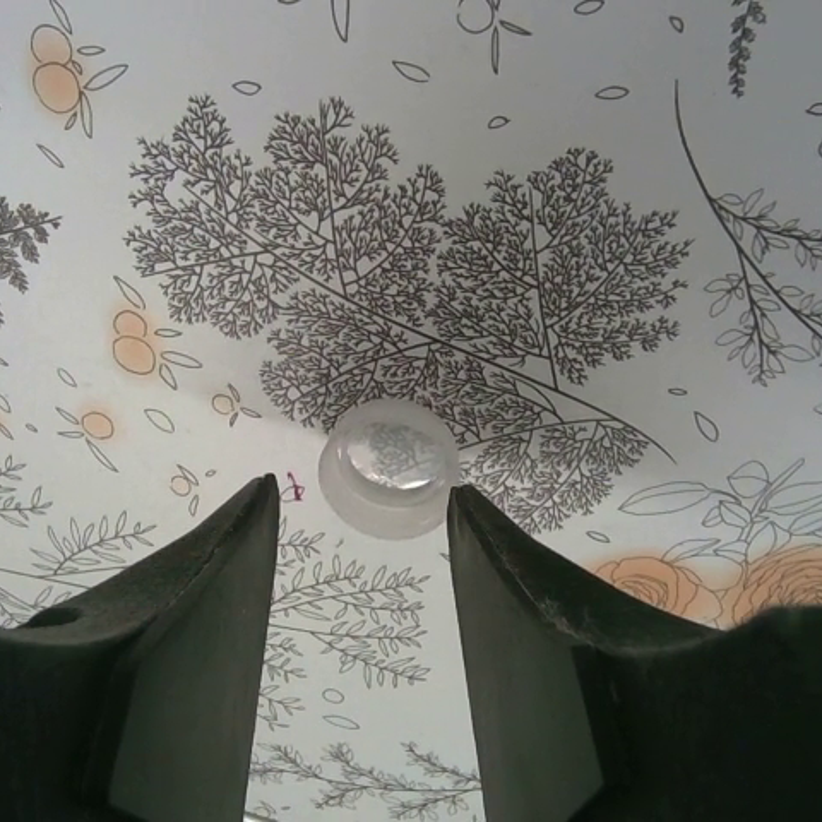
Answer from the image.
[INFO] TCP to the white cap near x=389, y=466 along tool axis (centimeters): 1.1
